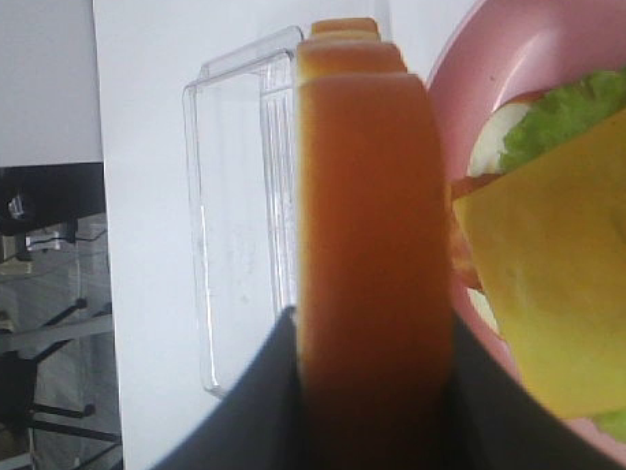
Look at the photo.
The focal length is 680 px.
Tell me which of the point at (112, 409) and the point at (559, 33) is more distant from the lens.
the point at (112, 409)
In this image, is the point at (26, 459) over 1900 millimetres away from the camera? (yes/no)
yes
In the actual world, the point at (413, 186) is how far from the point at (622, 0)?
172 millimetres
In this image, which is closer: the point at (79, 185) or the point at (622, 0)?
the point at (622, 0)
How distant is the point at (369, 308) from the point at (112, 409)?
3832 millimetres
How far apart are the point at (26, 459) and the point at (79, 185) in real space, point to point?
2846 millimetres
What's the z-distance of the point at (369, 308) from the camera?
81 millimetres
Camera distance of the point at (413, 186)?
80 millimetres
